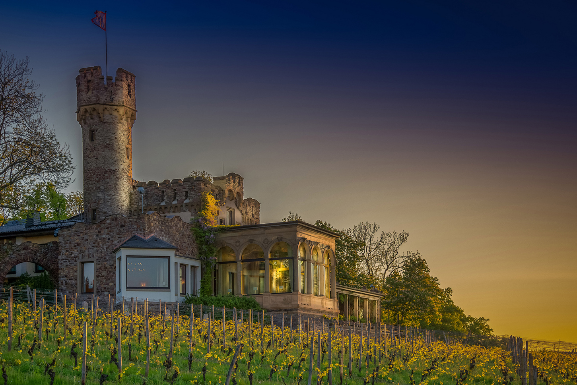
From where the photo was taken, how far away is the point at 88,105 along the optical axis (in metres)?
42.2

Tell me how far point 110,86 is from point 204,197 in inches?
368

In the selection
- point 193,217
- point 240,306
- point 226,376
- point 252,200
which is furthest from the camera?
point 252,200

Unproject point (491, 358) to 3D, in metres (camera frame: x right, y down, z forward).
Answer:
(8.67, 7.11, 29.44)

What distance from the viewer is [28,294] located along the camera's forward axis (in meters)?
28.3

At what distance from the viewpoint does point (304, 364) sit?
22130 millimetres

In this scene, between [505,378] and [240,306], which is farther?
[240,306]

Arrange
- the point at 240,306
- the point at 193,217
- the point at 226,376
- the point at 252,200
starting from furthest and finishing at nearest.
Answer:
the point at 252,200 → the point at 193,217 → the point at 240,306 → the point at 226,376

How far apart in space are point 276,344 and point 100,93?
23110 millimetres

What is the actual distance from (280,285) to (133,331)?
12357mm

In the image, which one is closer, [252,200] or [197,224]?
[197,224]

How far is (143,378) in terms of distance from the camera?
57.5 ft

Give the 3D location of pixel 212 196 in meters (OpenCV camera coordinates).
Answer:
(-4.44, 0.24, 40.87)

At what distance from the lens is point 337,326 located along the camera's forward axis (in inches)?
1309

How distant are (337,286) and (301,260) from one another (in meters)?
6.26

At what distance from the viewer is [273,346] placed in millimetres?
24947

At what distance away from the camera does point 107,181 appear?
136 feet

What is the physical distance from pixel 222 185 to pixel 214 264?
830 centimetres

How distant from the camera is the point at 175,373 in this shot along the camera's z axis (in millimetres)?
17427

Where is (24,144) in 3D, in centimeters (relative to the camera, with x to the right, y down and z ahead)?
(-1272, -232, 3375)

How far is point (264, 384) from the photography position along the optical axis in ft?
61.2

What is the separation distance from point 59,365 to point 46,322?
23.7 feet

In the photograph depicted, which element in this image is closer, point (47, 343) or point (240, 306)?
point (47, 343)
